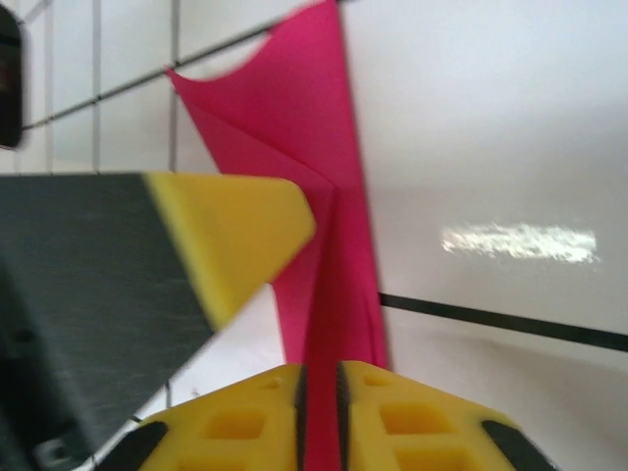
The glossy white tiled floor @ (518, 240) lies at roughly 10 centimeters from the camera.
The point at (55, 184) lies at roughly 7 centimeters from the camera.
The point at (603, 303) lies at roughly 9 centimeters from the camera.
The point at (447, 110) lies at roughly 11 centimeters from the camera.
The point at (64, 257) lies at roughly 7 centimeters from the camera.
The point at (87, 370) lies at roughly 8 centimeters from the camera.
